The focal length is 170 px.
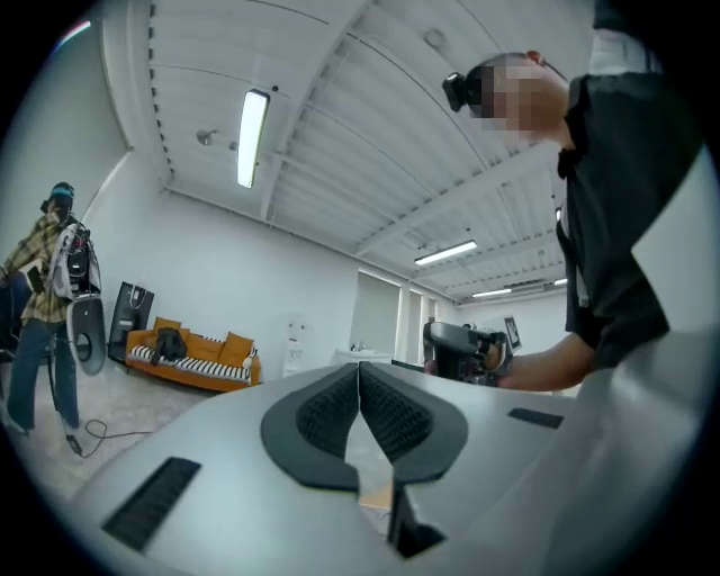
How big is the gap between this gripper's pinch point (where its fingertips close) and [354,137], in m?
2.108

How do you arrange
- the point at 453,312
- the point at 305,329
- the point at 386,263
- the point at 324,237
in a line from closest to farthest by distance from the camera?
the point at 305,329 → the point at 324,237 → the point at 386,263 → the point at 453,312

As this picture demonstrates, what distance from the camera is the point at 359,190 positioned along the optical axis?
223.5 centimetres

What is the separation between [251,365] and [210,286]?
1.410m

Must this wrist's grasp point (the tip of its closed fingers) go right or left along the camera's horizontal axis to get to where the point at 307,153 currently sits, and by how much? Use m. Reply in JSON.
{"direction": "left", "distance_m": 0.613}

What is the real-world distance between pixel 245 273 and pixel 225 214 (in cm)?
119.9

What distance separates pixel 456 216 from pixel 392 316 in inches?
114.07

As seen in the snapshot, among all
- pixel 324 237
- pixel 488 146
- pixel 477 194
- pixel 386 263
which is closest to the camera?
pixel 488 146

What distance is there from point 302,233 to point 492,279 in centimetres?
511.7

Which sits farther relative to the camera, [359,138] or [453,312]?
[453,312]

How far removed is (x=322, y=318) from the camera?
323.9cm

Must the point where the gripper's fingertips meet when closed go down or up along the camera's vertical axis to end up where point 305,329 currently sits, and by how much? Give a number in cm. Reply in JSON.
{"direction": "down", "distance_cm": 75.1}

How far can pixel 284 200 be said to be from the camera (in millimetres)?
2539

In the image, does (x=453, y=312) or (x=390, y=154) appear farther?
(x=453, y=312)

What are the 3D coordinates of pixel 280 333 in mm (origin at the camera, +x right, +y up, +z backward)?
(-1351, -902, -2745)

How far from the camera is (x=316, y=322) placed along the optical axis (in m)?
3.154

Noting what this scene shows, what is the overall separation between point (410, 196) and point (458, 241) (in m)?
1.530

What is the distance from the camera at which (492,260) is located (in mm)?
3112

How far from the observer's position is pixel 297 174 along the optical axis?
6.666 feet

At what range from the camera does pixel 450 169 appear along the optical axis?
1659 millimetres

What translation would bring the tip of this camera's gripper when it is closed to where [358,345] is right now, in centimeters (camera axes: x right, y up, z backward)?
(-0.6, -131.9, -339.1)

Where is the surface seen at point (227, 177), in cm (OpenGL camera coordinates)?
(-202.3, 163.1, -200.2)

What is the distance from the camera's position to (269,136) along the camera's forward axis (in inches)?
57.43

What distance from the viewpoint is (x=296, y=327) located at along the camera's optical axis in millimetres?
2669

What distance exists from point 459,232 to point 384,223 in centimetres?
138.8

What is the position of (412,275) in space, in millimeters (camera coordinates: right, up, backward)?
(1530, 197, -4676)

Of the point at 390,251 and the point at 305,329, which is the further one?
the point at 390,251
